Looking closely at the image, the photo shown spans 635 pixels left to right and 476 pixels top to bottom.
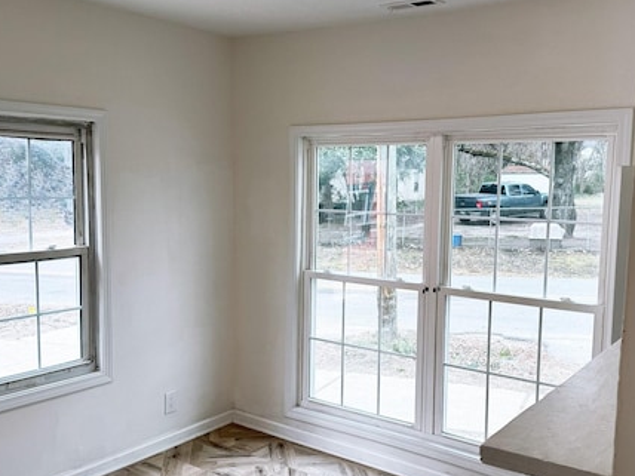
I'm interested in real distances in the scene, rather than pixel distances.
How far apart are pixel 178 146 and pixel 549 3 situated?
2132 millimetres

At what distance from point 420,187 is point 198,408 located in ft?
6.51

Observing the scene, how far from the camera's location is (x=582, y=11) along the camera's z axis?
2935 mm

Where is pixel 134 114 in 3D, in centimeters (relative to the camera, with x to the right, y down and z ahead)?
(-100, -67, 363)

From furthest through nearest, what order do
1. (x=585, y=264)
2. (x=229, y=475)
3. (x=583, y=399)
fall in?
(x=229, y=475) > (x=585, y=264) > (x=583, y=399)

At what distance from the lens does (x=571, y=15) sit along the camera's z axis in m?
2.96

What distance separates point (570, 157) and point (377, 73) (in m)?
1.14

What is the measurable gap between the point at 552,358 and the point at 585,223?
68 centimetres

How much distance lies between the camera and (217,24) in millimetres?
3772

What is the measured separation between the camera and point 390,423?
12.2 feet

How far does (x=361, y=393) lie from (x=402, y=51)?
1967 mm

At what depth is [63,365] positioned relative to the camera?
345 centimetres

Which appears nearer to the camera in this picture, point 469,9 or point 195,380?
point 469,9

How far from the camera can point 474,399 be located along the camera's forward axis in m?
3.44

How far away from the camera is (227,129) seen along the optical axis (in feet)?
13.8

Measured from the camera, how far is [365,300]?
383 cm

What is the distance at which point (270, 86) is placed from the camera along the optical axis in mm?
4030

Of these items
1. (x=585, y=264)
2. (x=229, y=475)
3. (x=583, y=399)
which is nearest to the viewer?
(x=583, y=399)

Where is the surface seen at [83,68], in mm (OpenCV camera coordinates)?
(-1182, -855, 3383)

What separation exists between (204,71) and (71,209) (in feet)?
3.84

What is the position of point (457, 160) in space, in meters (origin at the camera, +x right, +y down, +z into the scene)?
(0.73, -0.40, 3.42)

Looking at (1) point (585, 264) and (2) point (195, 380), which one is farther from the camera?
(2) point (195, 380)

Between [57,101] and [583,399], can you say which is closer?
[583,399]
